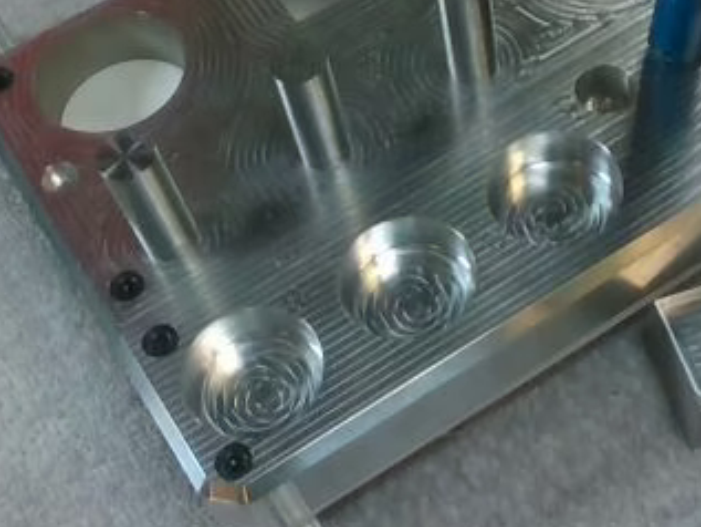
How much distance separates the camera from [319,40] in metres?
0.441

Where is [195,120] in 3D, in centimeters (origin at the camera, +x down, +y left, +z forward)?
(-4.5, 4.9, 43.1)

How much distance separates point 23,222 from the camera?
494 mm

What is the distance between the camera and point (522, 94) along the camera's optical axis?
417 millimetres

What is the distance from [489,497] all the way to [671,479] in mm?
56

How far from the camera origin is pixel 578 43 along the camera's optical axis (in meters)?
0.423

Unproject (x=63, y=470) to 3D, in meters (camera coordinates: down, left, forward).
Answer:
(0.066, 0.092, 0.441)

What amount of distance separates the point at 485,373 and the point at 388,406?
32 millimetres

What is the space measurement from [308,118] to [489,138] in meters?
0.057

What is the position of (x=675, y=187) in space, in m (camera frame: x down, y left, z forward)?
(-0.023, -0.096, 0.391)

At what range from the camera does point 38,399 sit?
45.6cm

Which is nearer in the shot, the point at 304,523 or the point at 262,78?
the point at 304,523

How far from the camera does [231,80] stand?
437mm

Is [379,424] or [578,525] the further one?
[578,525]

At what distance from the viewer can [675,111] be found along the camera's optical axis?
0.404 meters

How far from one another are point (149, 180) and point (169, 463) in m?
0.106

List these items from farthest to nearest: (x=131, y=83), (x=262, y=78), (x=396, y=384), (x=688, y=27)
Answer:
(x=131, y=83) > (x=262, y=78) > (x=688, y=27) > (x=396, y=384)

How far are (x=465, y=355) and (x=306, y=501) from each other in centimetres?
6.1

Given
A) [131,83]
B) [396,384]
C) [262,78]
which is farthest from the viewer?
[131,83]

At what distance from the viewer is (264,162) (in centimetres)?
41.9

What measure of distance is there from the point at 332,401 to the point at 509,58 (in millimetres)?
127

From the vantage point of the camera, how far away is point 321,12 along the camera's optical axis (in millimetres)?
447

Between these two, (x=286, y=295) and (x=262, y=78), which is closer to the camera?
(x=286, y=295)
